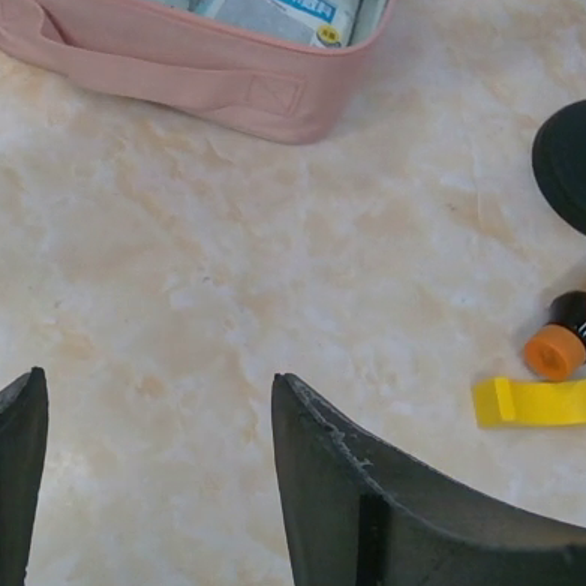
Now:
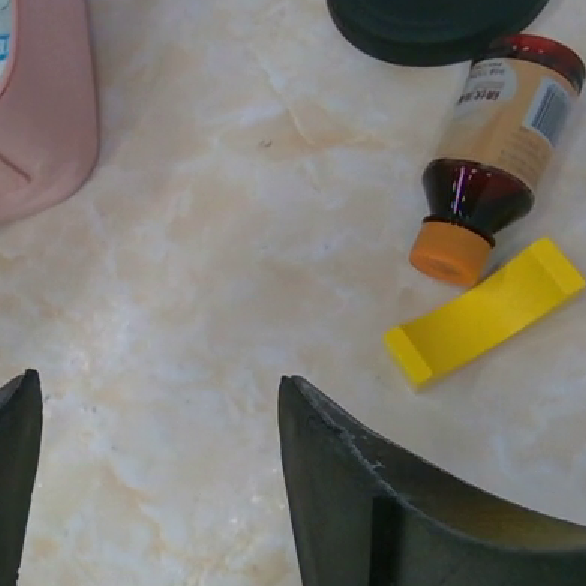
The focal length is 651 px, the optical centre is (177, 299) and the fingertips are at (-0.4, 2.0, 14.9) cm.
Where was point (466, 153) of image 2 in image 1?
out of view
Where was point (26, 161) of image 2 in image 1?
[304, 102]
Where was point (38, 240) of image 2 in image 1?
[250, 159]
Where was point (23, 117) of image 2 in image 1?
[333, 76]
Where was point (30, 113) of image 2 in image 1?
[337, 76]
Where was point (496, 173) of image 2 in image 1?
out of view
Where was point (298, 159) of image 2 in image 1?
[469, 231]
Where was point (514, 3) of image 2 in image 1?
out of view
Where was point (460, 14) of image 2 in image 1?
out of view
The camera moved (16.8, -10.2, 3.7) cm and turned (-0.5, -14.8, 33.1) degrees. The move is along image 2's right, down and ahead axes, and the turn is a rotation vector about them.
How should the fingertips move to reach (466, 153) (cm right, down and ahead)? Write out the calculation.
Same point in image 1: out of view, so can't triangulate
Depth by eye ≈ 25.5 cm
Right of the camera = (x - centre x) * depth / focal length = (466 - 177) * 25.5 / 651 = 11.3 cm
Down from the camera = (y - centre y) * depth / focal length = (153 - 299) * 25.5 / 651 = -5.7 cm
Offset = (right, down, depth) - fingertips = (11.3, -5.7, 25.5) - (-0.4, 2.0, 14.9) = (11.7, -7.7, 10.6) cm
If I closed now, would that point be between the fingertips? no
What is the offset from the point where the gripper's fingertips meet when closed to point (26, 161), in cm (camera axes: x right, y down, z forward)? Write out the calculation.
Same point in image 1: (304, 102)
Lens distortion: small
With the camera's turn undone = (304, 102) rotated by (0.5, 14.8, -33.1) degrees = (338, -5)
Parallax in x = 338 - 26 = 312 px
Pixels from centre = 338 - 177 = 161 px
Depth = (focal length * move right - pixels from centre * move ahead) / parallax = (651 * 16.8 - 161 * 3.7) / 312 = (10936.8 - 595.7) / 312 = 10341.1 / 312 = 33.1 cm
Right of the camera = (x - centre x) * depth / focal length = (26 - 177) * 33.1 / 651 = -7.7 cm
Down from the camera = (y - centre y) * depth / focal length = (161 - 299) * 33.1 / 651 = -7.0 cm
Offset = (right, down, depth) - fingertips = (-7.7, -7.0, 33.1) - (-0.4, 2.0, 14.9) = (-7.3, -9.0, 18.2) cm
If I closed now, would that point be between the fingertips? no
